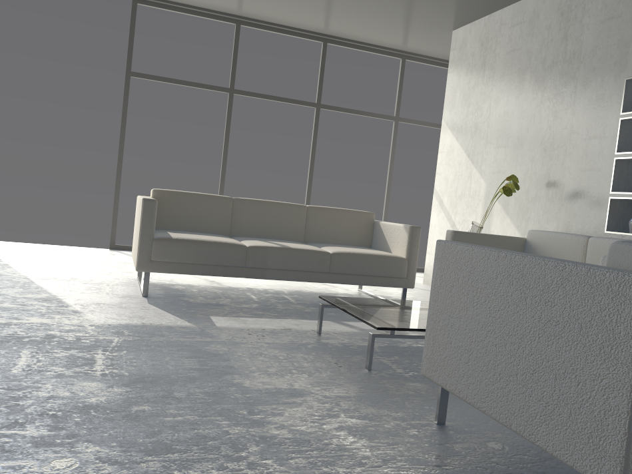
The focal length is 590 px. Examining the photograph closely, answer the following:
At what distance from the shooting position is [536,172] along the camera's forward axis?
445 centimetres

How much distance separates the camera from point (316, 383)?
221cm

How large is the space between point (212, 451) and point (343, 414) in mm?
516

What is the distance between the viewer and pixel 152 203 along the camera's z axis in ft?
11.5

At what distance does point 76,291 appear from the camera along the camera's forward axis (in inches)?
138

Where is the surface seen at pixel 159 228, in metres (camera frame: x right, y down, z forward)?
(-1.09, -0.06, 4.12)

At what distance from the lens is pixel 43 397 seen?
70.0 inches

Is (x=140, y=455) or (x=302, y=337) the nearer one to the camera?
(x=140, y=455)

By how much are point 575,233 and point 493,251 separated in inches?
109

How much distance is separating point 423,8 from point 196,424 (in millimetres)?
4555

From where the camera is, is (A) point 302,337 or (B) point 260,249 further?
(B) point 260,249

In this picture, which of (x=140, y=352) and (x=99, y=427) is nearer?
(x=99, y=427)

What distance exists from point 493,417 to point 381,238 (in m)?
3.01

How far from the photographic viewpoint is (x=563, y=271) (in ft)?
4.39

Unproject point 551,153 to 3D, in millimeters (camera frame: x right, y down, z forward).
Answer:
(1725, -611, 4307)

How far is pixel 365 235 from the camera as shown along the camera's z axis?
463 cm

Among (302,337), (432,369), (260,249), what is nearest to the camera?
(432,369)

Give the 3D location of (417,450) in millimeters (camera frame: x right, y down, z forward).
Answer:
(289, 606, 1678)

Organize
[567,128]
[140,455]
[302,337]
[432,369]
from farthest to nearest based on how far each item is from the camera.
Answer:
[567,128] > [302,337] > [432,369] > [140,455]

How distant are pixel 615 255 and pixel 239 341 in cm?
178

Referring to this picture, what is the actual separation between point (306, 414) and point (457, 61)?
181 inches

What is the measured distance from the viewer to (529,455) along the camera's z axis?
1731 mm

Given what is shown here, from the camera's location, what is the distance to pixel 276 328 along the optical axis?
3.08m
